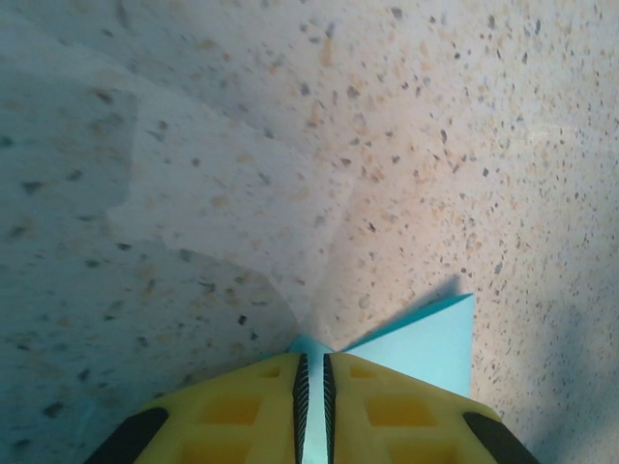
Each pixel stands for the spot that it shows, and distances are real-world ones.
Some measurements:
The point at (250, 293) and the point at (458, 290) are 0.079 m apart.
Between the point at (113, 217) and the point at (358, 101), the distance is 0.059 m.
The direct distance between the point at (178, 167) and the point at (266, 288) works out to 0.033 m.
From the viewpoint of this photo, the point at (113, 217) is 0.065 m away.
Of the point at (458, 290) and the point at (250, 293), the one farther from the camera is the point at (458, 290).
